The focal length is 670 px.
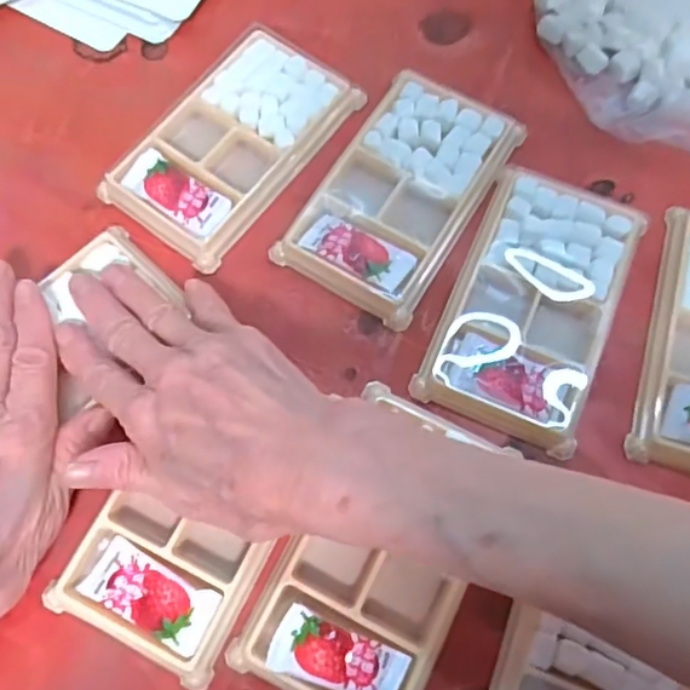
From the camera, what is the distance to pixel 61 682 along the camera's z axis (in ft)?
0.93

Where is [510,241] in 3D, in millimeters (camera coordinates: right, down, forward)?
(84, -52, 341)

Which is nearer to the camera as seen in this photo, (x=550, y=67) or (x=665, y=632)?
(x=665, y=632)

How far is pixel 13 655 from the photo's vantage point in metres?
0.29

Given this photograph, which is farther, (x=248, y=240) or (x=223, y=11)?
(x=223, y=11)

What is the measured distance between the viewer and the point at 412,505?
0.22 metres

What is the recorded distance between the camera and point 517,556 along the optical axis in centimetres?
20.8

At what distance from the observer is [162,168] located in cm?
35.6

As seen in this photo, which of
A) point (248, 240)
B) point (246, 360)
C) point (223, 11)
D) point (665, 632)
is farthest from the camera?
point (223, 11)

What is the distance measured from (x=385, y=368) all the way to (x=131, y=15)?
26.4cm

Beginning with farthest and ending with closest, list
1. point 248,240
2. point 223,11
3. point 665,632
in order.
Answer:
point 223,11, point 248,240, point 665,632

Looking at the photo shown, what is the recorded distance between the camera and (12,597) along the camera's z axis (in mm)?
274

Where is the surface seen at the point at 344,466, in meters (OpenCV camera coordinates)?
(0.000, 0.042, 0.233)

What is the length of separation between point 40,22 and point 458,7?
0.25 m

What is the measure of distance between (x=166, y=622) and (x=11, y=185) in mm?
246

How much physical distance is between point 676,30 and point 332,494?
0.33 m

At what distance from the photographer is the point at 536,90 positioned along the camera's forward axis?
0.38 metres

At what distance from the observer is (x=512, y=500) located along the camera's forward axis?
21.4 cm

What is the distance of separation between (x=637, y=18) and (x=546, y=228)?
14.3 cm

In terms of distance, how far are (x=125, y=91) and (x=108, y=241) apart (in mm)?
105

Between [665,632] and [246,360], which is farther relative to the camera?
[246,360]

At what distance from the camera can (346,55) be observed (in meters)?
0.40

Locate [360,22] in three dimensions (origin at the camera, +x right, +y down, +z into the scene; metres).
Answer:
(0.009, -0.193, 0.404)
